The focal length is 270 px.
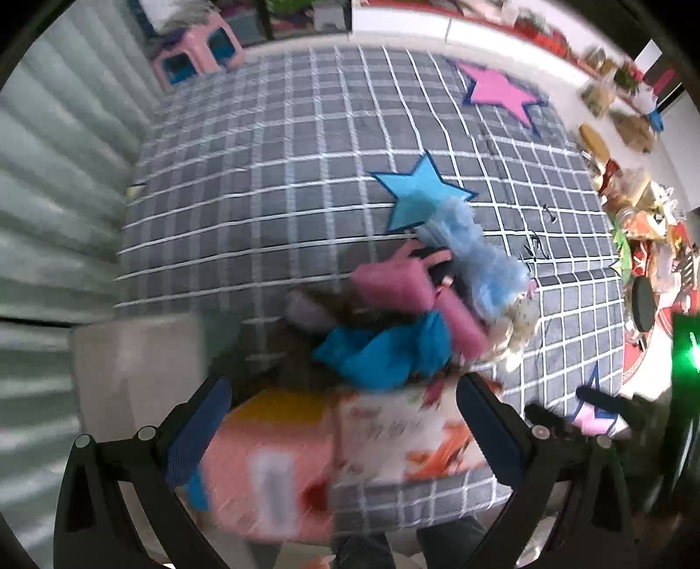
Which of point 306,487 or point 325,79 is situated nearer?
point 306,487

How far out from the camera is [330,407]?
0.208 m

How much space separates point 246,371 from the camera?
267 millimetres

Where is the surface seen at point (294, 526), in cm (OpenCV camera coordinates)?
(-2.9, 13.5, 11.4)

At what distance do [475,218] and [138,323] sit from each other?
38.2cm

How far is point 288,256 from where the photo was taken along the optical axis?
0.284m

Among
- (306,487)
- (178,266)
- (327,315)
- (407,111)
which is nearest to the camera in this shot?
(306,487)

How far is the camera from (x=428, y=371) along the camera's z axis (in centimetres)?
18.5

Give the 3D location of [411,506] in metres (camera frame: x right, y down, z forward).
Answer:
(0.081, 0.250, 0.243)

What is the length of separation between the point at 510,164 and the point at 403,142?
0.577 ft

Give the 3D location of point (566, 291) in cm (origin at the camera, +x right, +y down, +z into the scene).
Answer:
(32.7, -1.0, 29.4)

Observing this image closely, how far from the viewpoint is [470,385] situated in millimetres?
94

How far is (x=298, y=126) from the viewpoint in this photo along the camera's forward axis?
0.306 metres

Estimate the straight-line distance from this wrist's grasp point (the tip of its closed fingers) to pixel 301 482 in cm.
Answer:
7.0

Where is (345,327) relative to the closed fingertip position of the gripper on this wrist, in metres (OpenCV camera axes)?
(0.002, -0.009, 0.103)

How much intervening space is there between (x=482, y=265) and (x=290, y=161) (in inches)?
9.97

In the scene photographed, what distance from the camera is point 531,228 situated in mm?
304

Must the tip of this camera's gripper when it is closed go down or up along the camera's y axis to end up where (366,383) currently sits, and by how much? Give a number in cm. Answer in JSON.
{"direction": "down", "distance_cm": 2.5}

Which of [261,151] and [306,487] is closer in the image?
[306,487]

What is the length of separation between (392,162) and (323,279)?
174 millimetres

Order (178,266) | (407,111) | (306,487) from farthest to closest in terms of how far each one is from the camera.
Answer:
(407,111)
(178,266)
(306,487)

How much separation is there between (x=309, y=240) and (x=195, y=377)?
18.4 cm

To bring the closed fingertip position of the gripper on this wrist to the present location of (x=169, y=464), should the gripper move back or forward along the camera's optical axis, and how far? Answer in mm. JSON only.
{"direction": "back", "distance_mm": 78}

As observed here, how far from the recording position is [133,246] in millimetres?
276

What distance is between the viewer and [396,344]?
7.60 inches

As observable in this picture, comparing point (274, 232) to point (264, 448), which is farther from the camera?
point (274, 232)
